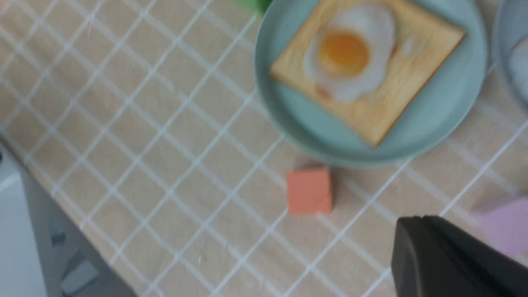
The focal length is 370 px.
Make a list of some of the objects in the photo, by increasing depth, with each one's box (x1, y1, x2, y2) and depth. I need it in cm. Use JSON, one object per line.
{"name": "red cube", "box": [287, 168, 333, 214], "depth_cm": 29.9}
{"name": "toast slice", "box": [271, 0, 465, 147], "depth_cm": 30.2}
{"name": "gray bowl", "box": [492, 0, 528, 111], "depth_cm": 30.4}
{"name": "fried egg", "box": [304, 4, 396, 103], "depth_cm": 30.7}
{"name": "light blue plate", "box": [254, 0, 488, 167], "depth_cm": 30.8}

